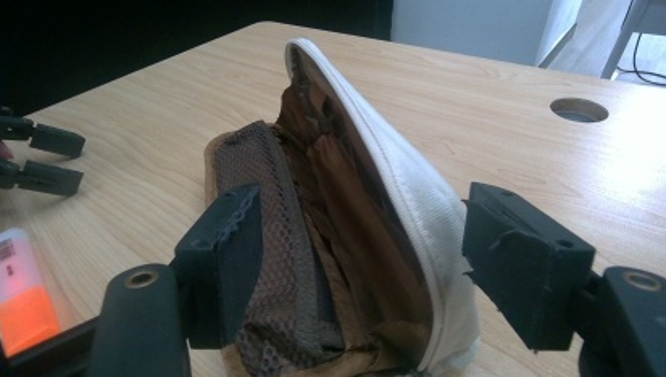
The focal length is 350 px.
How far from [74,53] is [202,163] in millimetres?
414

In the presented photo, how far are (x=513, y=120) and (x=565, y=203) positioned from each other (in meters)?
0.118

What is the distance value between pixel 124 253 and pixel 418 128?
274mm

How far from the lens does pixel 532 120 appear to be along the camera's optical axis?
33.9 cm

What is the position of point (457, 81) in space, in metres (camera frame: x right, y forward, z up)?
(0.148, 0.414, 0.128)

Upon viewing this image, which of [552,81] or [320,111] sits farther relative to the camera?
[552,81]

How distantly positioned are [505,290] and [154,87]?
0.512 m

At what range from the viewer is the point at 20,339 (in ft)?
0.643

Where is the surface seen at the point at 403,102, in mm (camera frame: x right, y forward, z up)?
(78, 386, 95)

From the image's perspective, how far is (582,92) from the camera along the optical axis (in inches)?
14.60

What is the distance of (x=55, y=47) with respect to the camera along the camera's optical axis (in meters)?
0.540

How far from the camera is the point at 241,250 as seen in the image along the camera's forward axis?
80mm

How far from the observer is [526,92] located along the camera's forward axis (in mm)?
381

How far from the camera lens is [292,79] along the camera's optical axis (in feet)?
0.899

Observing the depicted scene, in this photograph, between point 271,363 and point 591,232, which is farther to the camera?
point 591,232

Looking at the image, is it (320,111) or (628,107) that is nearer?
(320,111)

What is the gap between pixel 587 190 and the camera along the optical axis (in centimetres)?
26.2

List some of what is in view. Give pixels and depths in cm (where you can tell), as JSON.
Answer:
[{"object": "case", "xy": [331, 194]}, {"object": "highlighter", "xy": [20, 303], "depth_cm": 21.1}]
